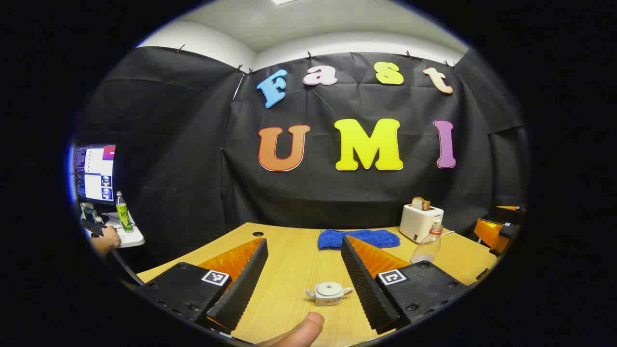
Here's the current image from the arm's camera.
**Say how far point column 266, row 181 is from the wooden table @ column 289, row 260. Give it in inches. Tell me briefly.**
roughly 19.5 inches

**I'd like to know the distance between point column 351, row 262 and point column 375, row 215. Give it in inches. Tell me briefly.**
Estimated: 26.3 inches.

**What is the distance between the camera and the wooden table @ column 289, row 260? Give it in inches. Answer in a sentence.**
It's roughly 17.5 inches from the lens.

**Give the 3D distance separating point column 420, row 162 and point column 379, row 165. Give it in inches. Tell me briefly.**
8.9 inches

